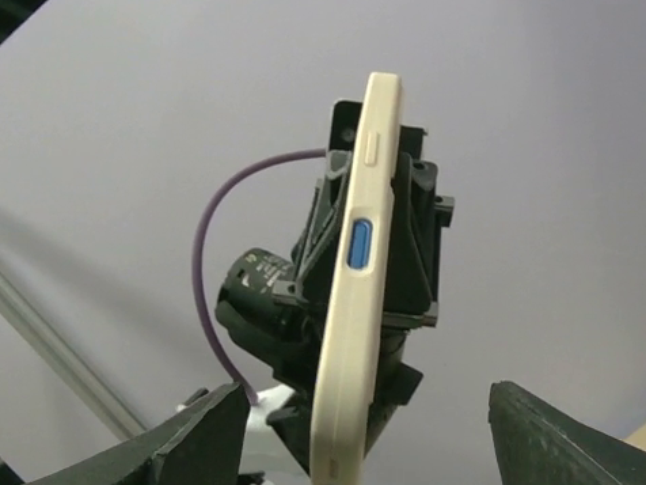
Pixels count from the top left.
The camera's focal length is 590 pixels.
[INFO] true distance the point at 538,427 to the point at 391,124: 117 millimetres.
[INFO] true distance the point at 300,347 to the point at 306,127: 453 millimetres.
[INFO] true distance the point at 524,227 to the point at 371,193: 627 millimetres.
